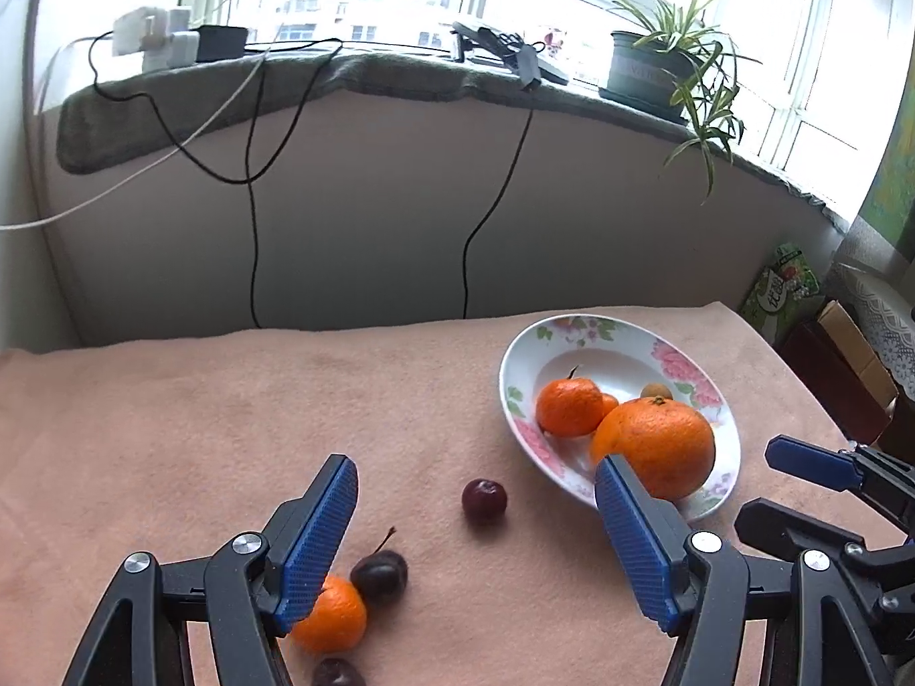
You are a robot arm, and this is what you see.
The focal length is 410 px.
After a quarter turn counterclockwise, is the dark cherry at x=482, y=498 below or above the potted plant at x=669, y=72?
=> below
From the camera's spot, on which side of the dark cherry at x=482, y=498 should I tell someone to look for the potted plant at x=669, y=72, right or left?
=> right
